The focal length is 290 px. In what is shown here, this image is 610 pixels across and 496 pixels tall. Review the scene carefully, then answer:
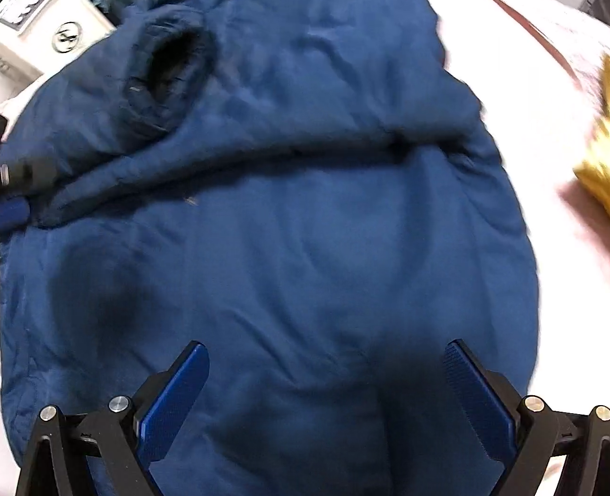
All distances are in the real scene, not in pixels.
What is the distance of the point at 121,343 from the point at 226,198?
0.181m

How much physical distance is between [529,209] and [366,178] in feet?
0.492

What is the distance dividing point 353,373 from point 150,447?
0.149 m

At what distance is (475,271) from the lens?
0.170 metres

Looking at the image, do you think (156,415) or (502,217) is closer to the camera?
(156,415)

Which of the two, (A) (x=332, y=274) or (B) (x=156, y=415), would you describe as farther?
(A) (x=332, y=274)

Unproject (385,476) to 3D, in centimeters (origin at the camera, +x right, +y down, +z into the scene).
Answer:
(5.4, 15.5, 14.8)

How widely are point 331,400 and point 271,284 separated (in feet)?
0.312

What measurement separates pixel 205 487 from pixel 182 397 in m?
0.189

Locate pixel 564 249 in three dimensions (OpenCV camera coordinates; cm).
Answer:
(23.1, -0.3, 18.3)

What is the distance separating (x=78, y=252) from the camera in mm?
293

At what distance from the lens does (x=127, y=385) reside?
0.224 metres

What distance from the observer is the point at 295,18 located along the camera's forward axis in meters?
0.237

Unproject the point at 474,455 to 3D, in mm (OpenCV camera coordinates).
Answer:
(110, 133, 129)

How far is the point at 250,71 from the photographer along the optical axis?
0.231 metres

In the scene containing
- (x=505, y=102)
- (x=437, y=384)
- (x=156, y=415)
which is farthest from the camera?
(x=505, y=102)

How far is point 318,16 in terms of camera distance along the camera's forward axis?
232 millimetres

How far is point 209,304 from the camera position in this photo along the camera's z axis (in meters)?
0.225

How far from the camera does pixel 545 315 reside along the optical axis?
0.179 meters

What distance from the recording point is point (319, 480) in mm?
160

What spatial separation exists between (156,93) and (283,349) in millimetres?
247

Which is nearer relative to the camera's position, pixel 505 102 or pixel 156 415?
pixel 156 415

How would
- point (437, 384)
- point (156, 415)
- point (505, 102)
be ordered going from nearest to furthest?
1. point (156, 415)
2. point (437, 384)
3. point (505, 102)
